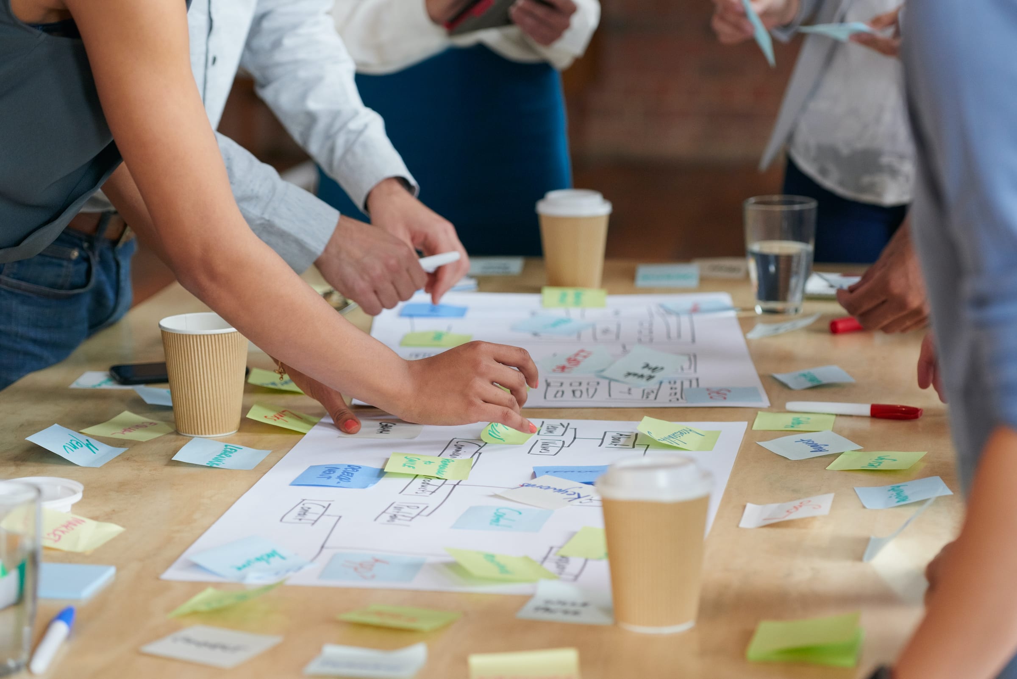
Where along the depth axis is the green sticky note at column 402, row 617, counting from the camera? No need to be exact. 0.97 m
Please estimate the real-world length of the glass of water at column 779, row 250, taking its longest visible dimension. No need to be exact. 0.13 m
The ribbed paper coffee cup at column 204, row 373 length? No need to be exact. 0.11 m
The white sticky note at column 212, row 646 vs the red marker at column 855, row 410, which is nearer the lens? The white sticky note
Depth to the glass of water at column 779, row 250, please. No need to be exact. 1.67 m
Can u tell how long the kraft paper coffee cup at column 655, row 539 is
No need to be exact. 0.11 m
I'd like the real length of the red marker at column 855, row 410, please. No need to be exact. 0.12 m
Do you know how wide the glass of water at column 779, row 250 is? No need to be exact. 0.07 m
